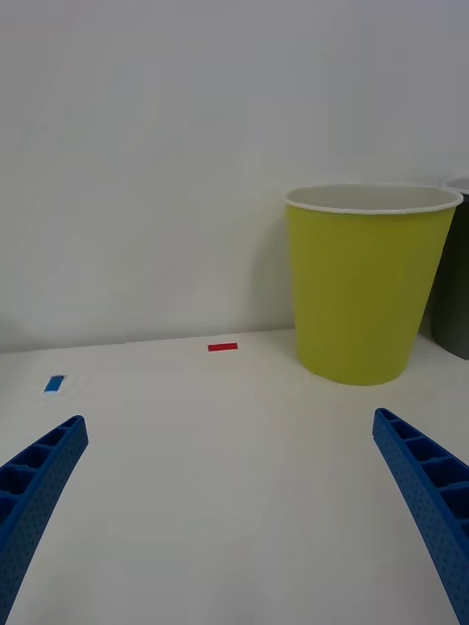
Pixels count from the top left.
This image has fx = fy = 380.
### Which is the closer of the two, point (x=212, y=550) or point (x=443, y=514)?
point (x=443, y=514)

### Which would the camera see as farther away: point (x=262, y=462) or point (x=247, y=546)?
point (x=262, y=462)

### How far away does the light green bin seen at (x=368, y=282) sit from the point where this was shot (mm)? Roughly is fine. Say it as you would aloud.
four hundred nineteen millimetres

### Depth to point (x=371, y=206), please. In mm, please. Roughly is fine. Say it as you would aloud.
five hundred forty-eight millimetres

